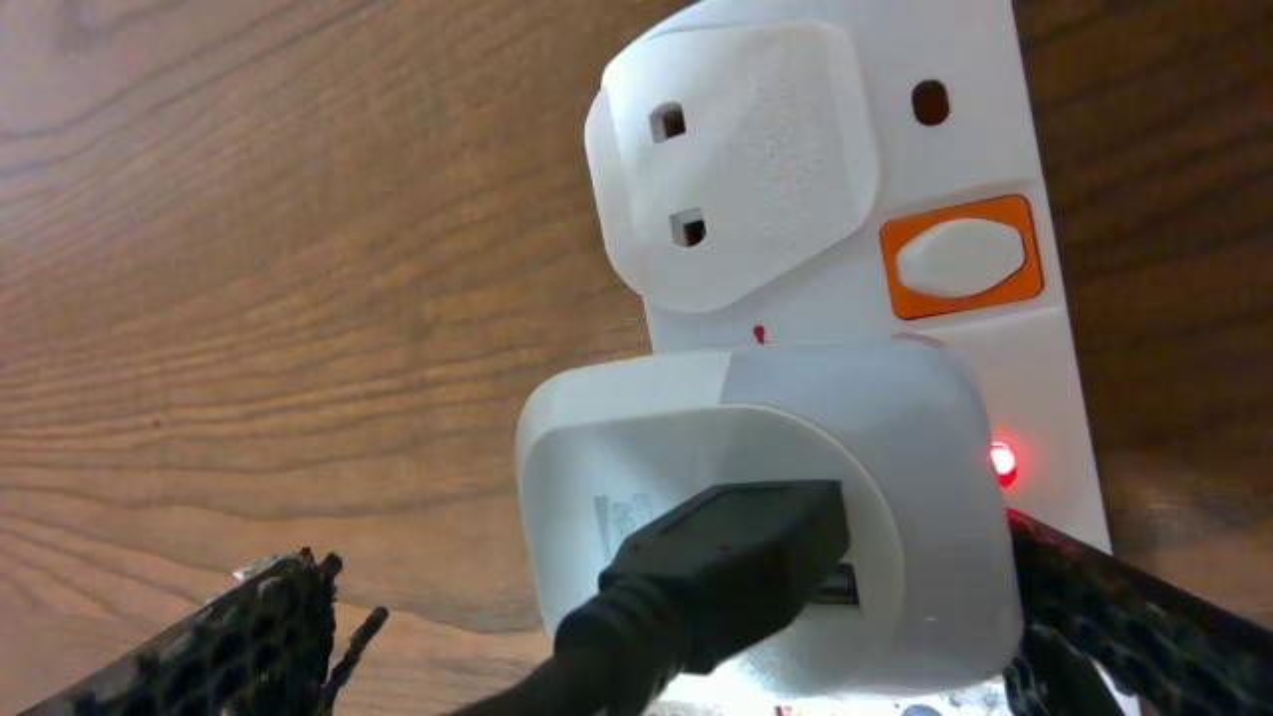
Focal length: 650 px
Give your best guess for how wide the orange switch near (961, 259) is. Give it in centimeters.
2.1
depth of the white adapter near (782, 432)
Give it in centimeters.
7.5
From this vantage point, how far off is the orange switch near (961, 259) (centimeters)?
9.5
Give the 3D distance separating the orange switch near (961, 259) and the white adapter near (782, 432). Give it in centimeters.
4.4
